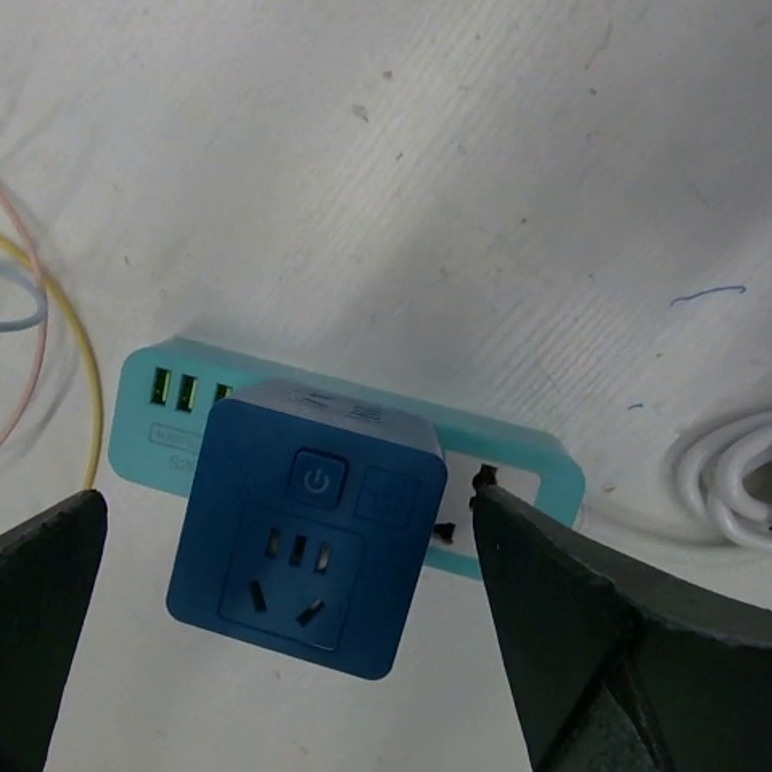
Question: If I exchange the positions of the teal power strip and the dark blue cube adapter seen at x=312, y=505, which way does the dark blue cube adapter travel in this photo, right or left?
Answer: Left

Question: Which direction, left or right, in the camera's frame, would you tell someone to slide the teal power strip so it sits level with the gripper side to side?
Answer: Right

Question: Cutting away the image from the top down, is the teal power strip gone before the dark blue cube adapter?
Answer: Yes

